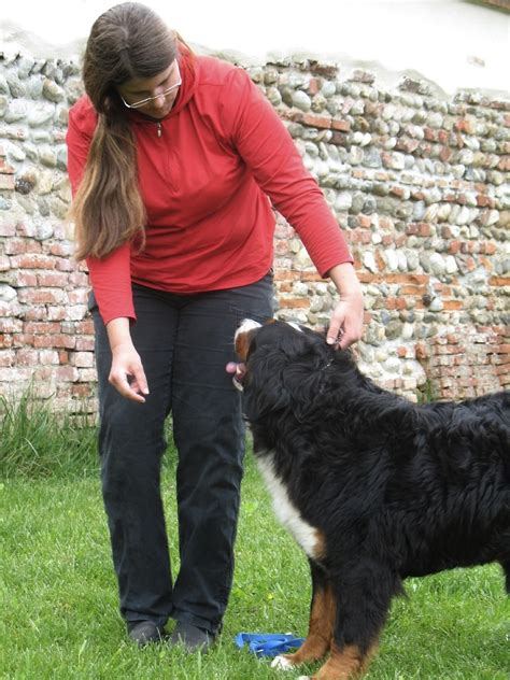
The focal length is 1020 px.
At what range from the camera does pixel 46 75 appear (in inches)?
271

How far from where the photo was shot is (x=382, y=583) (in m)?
3.23

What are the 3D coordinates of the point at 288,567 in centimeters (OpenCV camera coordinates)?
(15, 102, 459)

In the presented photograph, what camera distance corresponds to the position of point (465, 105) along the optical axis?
9602 millimetres

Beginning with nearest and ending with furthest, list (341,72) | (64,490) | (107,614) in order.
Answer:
(107,614)
(64,490)
(341,72)

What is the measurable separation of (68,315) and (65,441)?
0.87m

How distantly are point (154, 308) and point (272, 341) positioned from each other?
1.58ft

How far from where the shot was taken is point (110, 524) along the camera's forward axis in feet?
12.2

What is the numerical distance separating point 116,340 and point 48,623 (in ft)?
3.93

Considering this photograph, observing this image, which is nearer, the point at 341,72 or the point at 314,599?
the point at 314,599

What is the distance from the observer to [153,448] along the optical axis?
364 cm

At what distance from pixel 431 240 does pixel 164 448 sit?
6118 millimetres

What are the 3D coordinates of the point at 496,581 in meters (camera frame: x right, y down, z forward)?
(1.05, 1.05, 4.46)

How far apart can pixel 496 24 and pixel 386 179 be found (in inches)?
89.3

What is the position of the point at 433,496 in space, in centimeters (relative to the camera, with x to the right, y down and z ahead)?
(57, 50, 328)

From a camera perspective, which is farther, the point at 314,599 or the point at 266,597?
the point at 266,597

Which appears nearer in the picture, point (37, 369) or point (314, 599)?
point (314, 599)

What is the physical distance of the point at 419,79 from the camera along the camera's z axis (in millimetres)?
9258

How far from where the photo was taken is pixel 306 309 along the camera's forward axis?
830 cm

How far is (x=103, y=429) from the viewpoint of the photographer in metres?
3.65

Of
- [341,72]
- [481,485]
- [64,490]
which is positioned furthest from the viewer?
[341,72]

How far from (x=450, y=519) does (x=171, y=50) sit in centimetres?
172

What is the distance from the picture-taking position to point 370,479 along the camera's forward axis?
329cm
